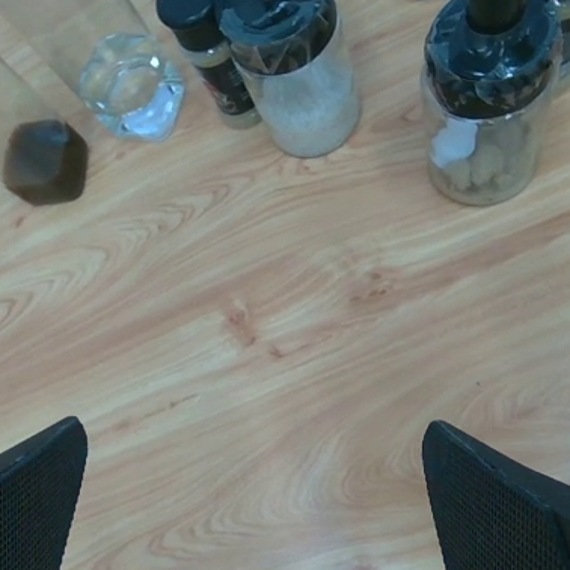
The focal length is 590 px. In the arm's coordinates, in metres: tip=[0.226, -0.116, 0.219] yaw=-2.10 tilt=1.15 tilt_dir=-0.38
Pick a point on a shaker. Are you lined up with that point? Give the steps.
Shaker: pixel (284, 33)
Going straight down, the gripper lands at: (368, 482)
Error right in the picture: about -0.016 m
Error up in the picture: about 0.214 m
Picture right, in the arm's axes = (cos(yaw), sin(yaw)) = (cos(-2.10), sin(-2.10)) = (-0.505, -0.863)
Picture up, in the arm's axes = (-sin(yaw), cos(yaw)) = (0.863, -0.505)
Move = error right * picture right + error up * picture up = -0.016 * (-0.505, -0.863) + 0.214 * (0.863, -0.505) = (0.193, -0.094) m
New position = tip + move = (0.226, -0.116) + (0.193, -0.094) = (0.419, -0.210) m
Length of the move = sqrt(0.193^2 + (-0.094)^2) = 0.215 m
Lined up (within 0.02 m)? 0.215 >= 0.02, so no
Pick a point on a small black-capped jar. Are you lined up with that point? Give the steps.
Small black-capped jar: pixel (177, 12)
Going straight down, the gripper lands at: (368, 482)
Error right in the picture: about -0.079 m
Error up in the picture: about 0.249 m
Picture right, in the arm's axes = (cos(yaw), sin(yaw)) = (cos(-2.10), sin(-2.10)) = (-0.505, -0.863)
Picture up, in the arm's axes = (-sin(yaw), cos(yaw)) = (0.863, -0.505)
Move = error right * picture right + error up * picture up = -0.079 * (-0.505, -0.863) + 0.249 * (0.863, -0.505) = (0.255, -0.058) m
New position = tip + move = (0.226, -0.116) + (0.255, -0.058) = (0.481, -0.174) m
Length of the move = sqrt(0.255^2 + (-0.058)^2) = 0.262 m
Lined up (within 0.02 m)? 0.262 >= 0.02, so no
